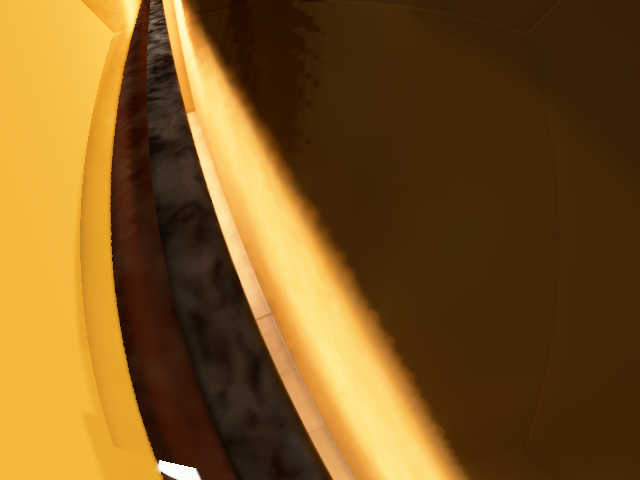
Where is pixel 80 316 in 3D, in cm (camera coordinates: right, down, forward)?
(-6.7, 2.1, 6.5)

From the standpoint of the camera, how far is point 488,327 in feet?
0.35

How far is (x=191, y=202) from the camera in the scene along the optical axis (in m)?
0.23

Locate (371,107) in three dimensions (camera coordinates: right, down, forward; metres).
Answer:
(0.024, -0.061, 0.131)

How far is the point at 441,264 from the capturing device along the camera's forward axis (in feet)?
0.41

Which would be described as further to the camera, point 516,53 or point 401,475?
point 401,475

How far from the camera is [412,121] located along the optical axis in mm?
109

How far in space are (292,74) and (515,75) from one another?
0.17 m

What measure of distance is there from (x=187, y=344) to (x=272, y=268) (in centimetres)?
54.9

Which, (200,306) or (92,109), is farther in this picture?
(200,306)

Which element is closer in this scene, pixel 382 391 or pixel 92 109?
pixel 92 109

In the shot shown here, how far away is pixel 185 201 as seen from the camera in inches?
9.20

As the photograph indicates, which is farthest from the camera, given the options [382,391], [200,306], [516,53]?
[382,391]

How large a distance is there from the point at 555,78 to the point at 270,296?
112.5cm

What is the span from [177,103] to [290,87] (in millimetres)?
194

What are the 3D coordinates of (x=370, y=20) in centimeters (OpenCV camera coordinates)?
(2.1, -9.1, 10.3)

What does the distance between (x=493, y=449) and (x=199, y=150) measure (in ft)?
7.81

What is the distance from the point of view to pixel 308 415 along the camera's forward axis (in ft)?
3.94

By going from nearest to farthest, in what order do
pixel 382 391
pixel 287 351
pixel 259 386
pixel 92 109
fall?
1. pixel 92 109
2. pixel 259 386
3. pixel 382 391
4. pixel 287 351

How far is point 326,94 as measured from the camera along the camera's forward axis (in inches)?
6.49

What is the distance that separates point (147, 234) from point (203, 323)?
68 mm

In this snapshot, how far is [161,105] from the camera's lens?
1.047 ft

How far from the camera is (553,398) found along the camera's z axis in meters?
0.08
